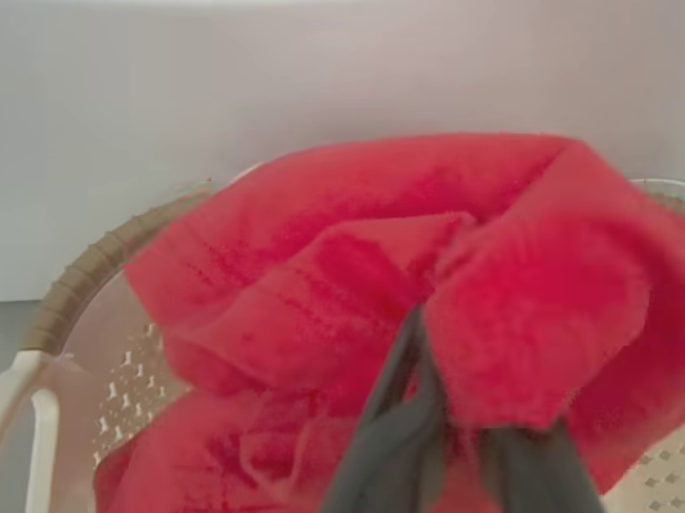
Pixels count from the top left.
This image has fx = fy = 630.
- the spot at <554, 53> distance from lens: 19.5cm
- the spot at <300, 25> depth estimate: 18.2cm
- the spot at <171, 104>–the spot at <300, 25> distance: 5.4cm
